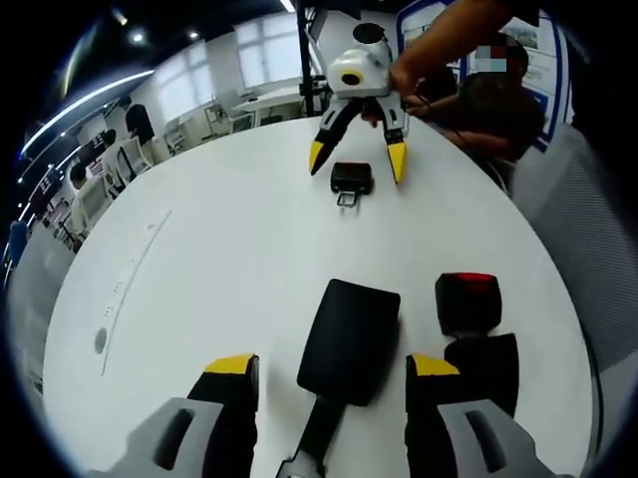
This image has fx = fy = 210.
- Tell me which of the spot at 277,176 and the spot at 264,425 is more distant from the lens.
1: the spot at 277,176 2: the spot at 264,425
- 1
- How far is the spot at 473,189 from where the picture was taken?
1: 0.404 meters 2: 0.244 meters 3: 0.147 meters
- 2
- Distance, the spot at 277,176 to the spot at 373,226?
1: 0.389 meters 2: 1.816 meters 3: 0.180 meters 4: 0.841 meters
- 3
- Give the depth of the spot at 373,226 relative to the camera.
1: 0.131 meters 2: 0.210 meters
- 2
- Estimate depth: the spot at 227,104.
1: 0.815 meters 2: 2.828 meters 3: 1.518 meters
- 3
- Looking at this photo, what's the depth of the spot at 265,253?
1: 0.057 meters 2: 0.030 meters 3: 0.201 meters 4: 0.107 meters
- 3
- The spot at 473,189 to the spot at 182,145, how far?
1: 1.419 meters 2: 2.437 meters 3: 7.184 meters 4: 4.184 meters
- 4
